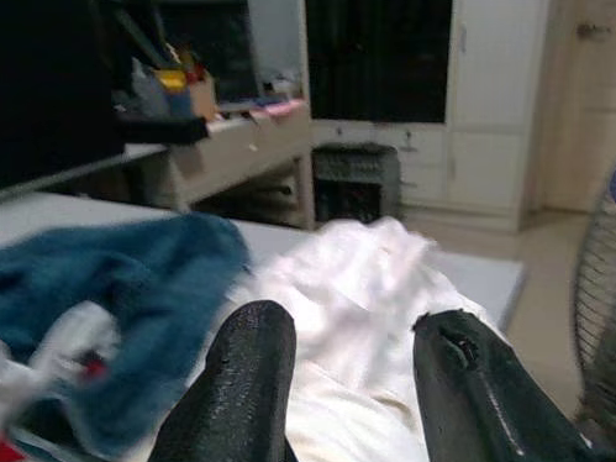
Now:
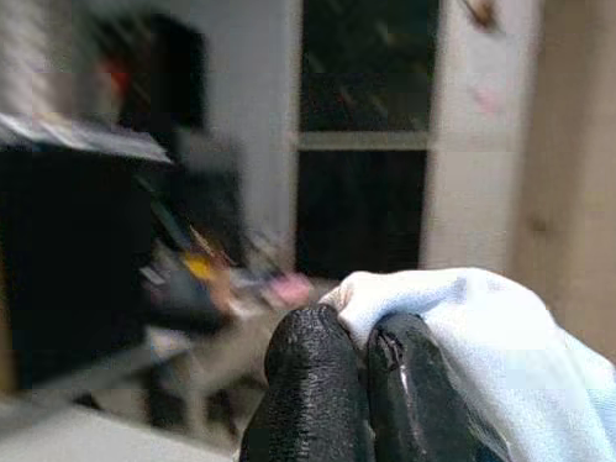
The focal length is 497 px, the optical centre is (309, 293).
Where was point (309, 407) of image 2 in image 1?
on the gripper
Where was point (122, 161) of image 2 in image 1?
out of view
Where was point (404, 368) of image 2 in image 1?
on the gripper
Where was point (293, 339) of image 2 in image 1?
on the gripper
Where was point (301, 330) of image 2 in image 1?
on the gripper
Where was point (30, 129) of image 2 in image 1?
out of view
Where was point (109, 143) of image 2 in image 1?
out of view
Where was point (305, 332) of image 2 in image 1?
on the gripper
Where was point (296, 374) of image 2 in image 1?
on the gripper
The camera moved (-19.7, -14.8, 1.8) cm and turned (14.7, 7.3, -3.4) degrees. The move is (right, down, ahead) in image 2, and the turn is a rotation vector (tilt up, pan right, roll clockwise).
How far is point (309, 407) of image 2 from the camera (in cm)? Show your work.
Same point in image 1: it moves with the camera, so can't triangulate
Depth ≈ 6.2 cm
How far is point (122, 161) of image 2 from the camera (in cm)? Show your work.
Same point in image 1: out of view, so can't triangulate
Depth ≈ 83.1 cm
